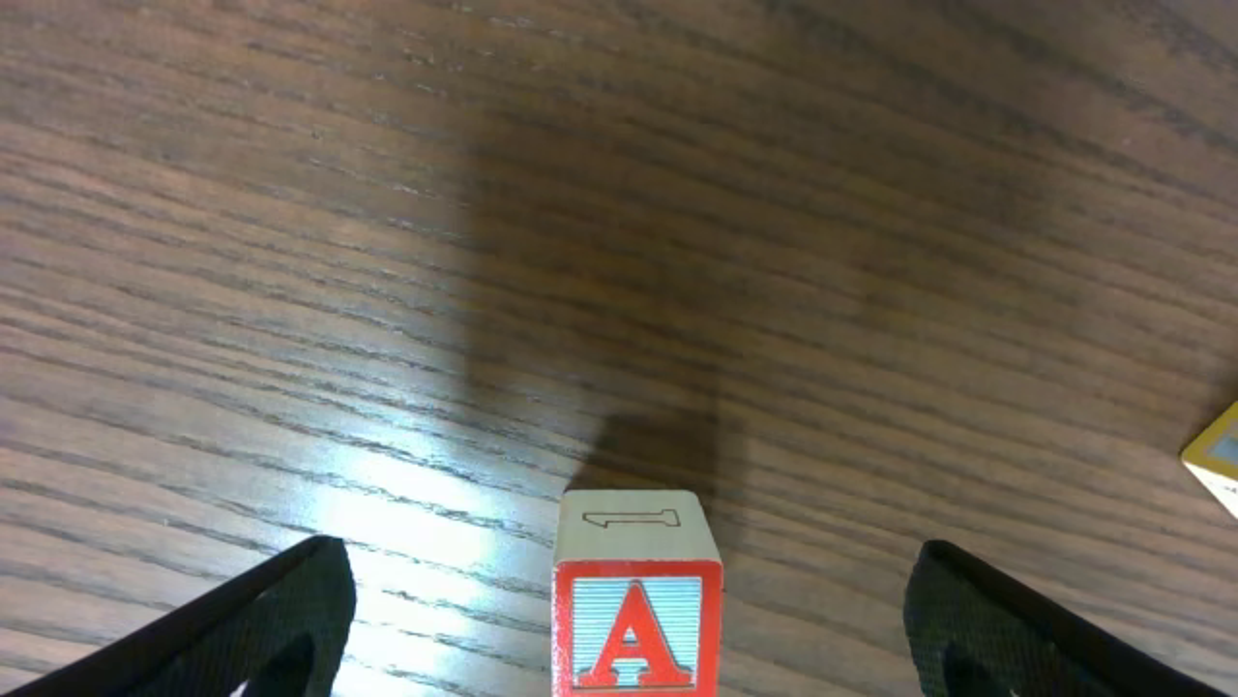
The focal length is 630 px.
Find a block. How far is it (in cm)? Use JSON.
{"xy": [639, 562], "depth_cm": 10.8}
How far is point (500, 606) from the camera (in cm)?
14.2
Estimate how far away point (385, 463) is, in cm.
13.4
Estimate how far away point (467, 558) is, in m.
0.139
